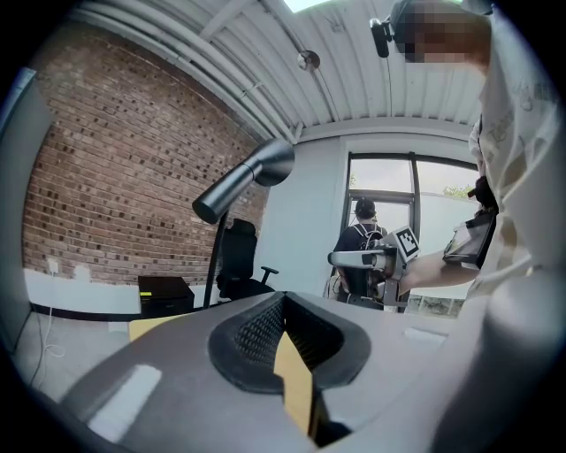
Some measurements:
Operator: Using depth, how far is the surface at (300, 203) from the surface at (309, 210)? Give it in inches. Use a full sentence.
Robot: The direct distance between the surface at (300, 203) and the surface at (309, 210) works out to 7 inches.
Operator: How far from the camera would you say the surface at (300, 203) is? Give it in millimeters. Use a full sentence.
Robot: From the viewpoint of this photo, the surface at (300, 203) is 1861 millimeters away.
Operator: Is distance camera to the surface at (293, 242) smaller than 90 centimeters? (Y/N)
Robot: N
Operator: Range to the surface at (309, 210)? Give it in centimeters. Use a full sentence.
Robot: Seen from the camera, the surface at (309, 210) lies at a depth of 178 centimeters.
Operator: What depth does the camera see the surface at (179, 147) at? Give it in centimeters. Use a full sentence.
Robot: Measured from the camera, the surface at (179, 147) is 102 centimeters away.
